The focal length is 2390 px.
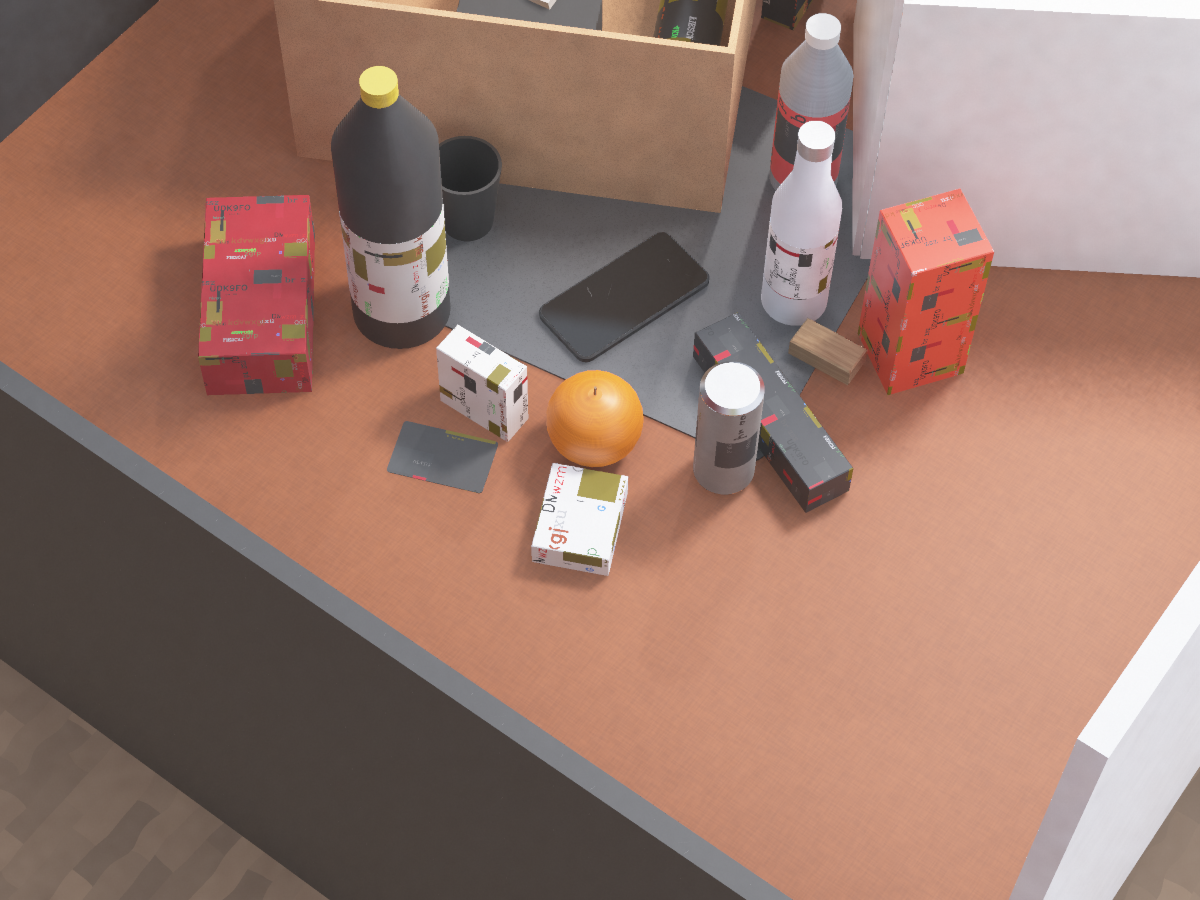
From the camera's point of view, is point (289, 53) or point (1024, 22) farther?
point (289, 53)

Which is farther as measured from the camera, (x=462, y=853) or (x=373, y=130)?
(x=462, y=853)

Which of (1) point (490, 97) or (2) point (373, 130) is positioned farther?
(1) point (490, 97)

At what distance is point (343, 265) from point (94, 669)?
0.531 meters

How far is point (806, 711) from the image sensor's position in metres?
1.946

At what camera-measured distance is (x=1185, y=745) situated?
2.041 metres

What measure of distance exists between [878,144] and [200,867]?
106.1cm

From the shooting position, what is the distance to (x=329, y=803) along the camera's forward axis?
2228mm

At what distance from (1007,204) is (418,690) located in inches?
27.17

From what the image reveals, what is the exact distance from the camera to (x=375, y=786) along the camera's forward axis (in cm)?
209.9

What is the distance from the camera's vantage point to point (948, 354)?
2.084 meters

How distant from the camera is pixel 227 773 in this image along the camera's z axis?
7.804 ft

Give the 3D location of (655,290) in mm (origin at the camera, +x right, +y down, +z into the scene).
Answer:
(50, -144, 2153)

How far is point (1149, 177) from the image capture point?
206.1 cm

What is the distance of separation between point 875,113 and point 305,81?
514 mm

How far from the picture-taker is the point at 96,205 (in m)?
2.210

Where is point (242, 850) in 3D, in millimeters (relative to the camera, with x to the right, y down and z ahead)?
(-376, 421, 2515)
